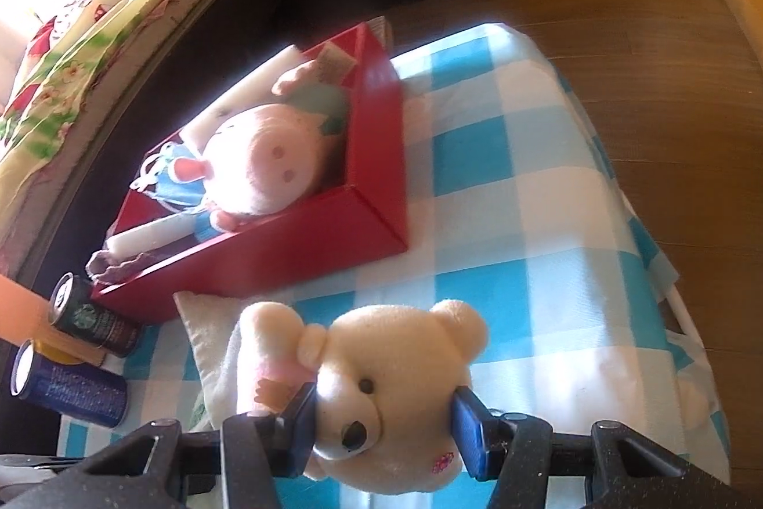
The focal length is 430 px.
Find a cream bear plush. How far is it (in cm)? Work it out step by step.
Location: (387, 368)
Edges: (362, 307), (362, 490)
Apparent size = 490 − 307 = 183 px
Actual size ≈ 6.0 cm
Depth = focal length × actual size ÷ apparent size = 430 × 6.0 ÷ 183 = 14.1 cm
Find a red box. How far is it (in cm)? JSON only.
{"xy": [349, 224], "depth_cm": 24.1}
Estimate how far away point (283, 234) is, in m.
0.25
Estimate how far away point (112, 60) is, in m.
0.57
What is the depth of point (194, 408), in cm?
30.5
